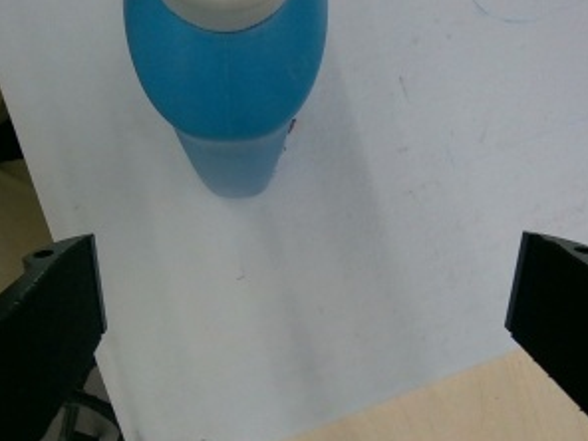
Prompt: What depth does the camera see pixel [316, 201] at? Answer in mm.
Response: 276 mm

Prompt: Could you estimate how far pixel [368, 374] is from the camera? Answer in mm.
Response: 281 mm

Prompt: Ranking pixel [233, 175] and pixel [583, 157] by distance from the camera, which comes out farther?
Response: Pixel [583, 157]

